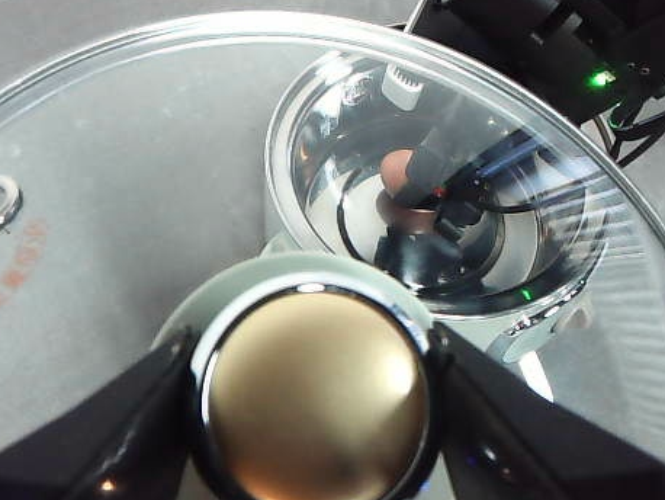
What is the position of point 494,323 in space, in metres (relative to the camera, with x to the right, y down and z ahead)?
(0.105, 0.047, 0.435)

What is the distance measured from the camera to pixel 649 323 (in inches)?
8.88

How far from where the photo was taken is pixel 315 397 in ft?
0.360

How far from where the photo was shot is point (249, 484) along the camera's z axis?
0.108m

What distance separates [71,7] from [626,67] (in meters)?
0.579

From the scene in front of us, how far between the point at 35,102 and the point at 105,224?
348 millimetres

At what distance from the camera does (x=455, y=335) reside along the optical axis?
123 millimetres

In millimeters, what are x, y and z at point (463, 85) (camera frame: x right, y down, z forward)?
(44, -55, 217)

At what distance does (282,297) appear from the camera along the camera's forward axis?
0.370 feet

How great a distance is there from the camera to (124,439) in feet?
0.295

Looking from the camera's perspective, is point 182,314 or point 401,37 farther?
point 401,37

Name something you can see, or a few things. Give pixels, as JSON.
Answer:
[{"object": "glass lid", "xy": [128, 185]}, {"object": "egg", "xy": [397, 169]}, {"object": "pot", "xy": [318, 124]}]

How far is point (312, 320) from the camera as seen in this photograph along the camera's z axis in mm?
112

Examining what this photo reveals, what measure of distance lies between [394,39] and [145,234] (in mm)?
379

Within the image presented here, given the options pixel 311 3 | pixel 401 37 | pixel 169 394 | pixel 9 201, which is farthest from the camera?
pixel 311 3

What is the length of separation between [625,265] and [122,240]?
410mm

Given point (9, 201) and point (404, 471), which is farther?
point (9, 201)

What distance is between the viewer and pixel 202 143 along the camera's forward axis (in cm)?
51.3
